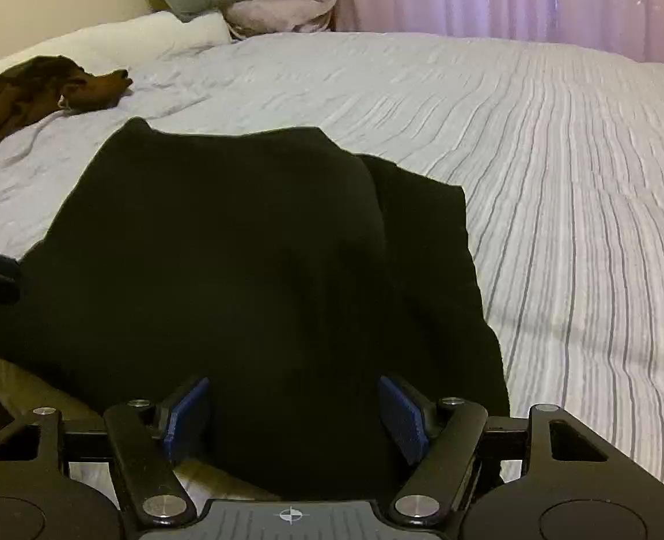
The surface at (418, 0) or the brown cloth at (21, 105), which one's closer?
brown cloth at (21, 105)
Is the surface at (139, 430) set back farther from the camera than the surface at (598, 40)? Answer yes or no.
no
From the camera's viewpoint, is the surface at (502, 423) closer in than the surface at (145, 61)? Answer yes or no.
yes
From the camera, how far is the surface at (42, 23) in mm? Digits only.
1045
